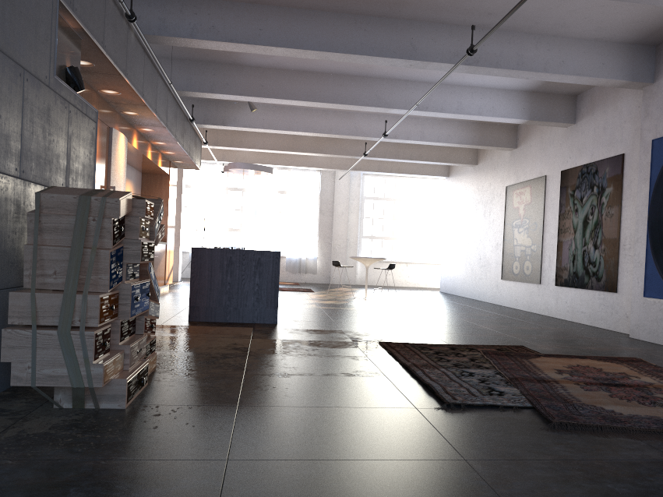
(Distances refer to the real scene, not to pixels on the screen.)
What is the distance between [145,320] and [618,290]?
7662 mm

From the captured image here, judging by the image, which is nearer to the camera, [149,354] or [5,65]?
[5,65]

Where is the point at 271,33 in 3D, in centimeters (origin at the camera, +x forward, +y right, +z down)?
(863, -73, -263)

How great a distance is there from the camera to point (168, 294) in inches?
552

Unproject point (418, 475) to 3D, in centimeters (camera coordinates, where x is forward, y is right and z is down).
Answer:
(295, 38, 99)

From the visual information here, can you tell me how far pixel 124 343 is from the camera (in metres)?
4.45

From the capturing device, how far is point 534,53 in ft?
29.3

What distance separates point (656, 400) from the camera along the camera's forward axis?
15.3ft

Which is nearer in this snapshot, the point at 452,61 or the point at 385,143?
the point at 452,61

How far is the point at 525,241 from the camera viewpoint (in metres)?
14.0

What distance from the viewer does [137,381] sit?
4.37 metres

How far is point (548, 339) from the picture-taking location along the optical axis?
340 inches

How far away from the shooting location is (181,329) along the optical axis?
26.4 ft

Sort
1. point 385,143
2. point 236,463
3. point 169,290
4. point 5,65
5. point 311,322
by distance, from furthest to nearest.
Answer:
point 385,143 → point 169,290 → point 311,322 → point 5,65 → point 236,463

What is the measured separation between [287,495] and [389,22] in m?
7.25

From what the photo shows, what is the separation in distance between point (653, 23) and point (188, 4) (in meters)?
5.66

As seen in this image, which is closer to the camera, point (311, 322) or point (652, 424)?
point (652, 424)

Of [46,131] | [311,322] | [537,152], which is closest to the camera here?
[46,131]

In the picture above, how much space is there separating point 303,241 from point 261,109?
882 cm

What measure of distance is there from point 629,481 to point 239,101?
489 inches

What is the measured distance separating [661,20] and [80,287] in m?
7.40

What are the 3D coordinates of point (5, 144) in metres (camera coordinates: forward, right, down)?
(4.29, -1.94, -0.62)

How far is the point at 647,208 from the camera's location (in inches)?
357
